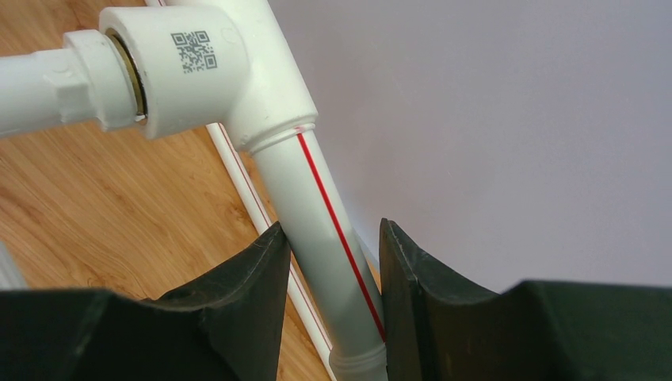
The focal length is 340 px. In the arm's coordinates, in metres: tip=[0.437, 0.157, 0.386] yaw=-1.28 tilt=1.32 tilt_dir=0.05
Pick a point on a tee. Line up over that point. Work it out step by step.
Tee: at (206, 71)
Where the gripper would land: (125, 281)
Gap right in the image ≈ -0.067 m (as if seen from straight overhead; perspective puts the point's pixel right of the landing spot)
Gap up in the image ≈ 0.031 m
Image right, in the arm's axes = (cos(yaw), sin(yaw)) = (cos(-1.28), sin(-1.28)) = (0.287, -0.958)
Image up, in the arm's axes = (-sin(yaw), cos(yaw)) = (0.958, 0.287)
Move = gap right * image right + gap up * image up = -0.067 * (0.287, -0.958) + 0.031 * (0.958, 0.287) = (0.010, 0.073) m
Goal = tip + move = (0.437, 0.157) + (0.010, 0.073) = (0.447, 0.230) m
Distance to move = sqrt(0.010^2 + 0.073^2) = 0.074 m
Lined up before moving (within 0.02 m)? 0.074 >= 0.02, so no
